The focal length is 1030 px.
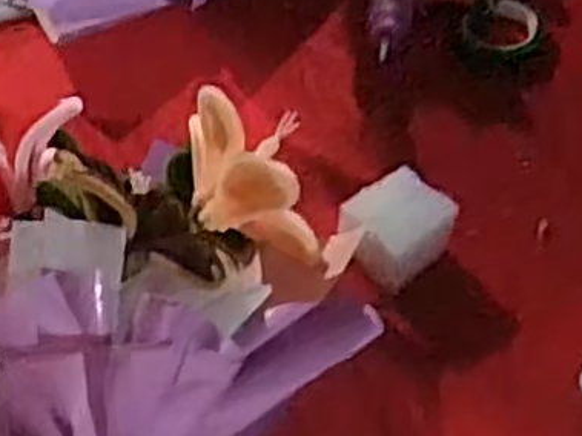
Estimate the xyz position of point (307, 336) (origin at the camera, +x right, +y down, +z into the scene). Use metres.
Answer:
(0.009, 0.064, 0.560)

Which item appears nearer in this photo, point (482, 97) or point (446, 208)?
point (446, 208)

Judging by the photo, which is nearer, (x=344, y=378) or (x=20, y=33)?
(x=344, y=378)

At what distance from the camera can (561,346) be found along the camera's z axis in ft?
1.996

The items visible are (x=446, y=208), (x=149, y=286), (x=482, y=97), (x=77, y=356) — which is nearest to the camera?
(x=77, y=356)

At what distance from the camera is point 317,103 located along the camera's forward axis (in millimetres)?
693

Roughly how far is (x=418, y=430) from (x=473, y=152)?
0.662 feet

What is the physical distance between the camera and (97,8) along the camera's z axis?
2.316ft

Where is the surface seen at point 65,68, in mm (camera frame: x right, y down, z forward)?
(-157, -104, 717)

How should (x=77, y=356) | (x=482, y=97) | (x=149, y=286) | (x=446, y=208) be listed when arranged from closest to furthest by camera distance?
1. (x=77, y=356)
2. (x=149, y=286)
3. (x=446, y=208)
4. (x=482, y=97)

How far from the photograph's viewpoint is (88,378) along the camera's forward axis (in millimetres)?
450

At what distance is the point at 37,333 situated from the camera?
46.2 cm

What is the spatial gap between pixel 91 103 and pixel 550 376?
343 millimetres

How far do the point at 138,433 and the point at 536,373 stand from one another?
249mm

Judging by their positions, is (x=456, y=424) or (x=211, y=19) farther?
(x=211, y=19)

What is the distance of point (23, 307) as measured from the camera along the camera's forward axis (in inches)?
18.39

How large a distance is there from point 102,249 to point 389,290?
0.183 metres

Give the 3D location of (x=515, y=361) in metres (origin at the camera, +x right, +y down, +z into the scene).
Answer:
(0.126, 0.082, 0.601)

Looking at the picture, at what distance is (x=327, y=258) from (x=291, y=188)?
0.210 feet

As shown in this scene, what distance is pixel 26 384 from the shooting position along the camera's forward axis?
446 millimetres

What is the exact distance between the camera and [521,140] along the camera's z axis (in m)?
0.700

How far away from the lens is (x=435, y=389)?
59.0cm

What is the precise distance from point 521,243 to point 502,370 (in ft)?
0.309
